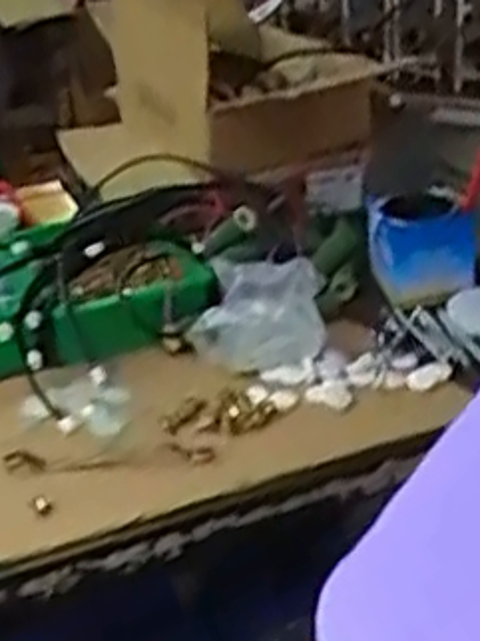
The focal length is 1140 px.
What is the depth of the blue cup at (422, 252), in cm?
125.4
